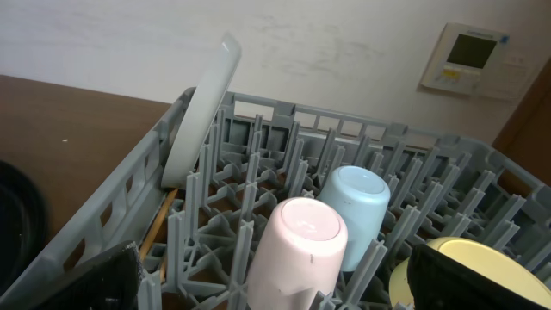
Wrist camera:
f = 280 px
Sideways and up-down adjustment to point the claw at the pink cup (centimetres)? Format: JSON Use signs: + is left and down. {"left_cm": -1.5, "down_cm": 7.4}
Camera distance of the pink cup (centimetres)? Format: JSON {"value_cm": 18.6}
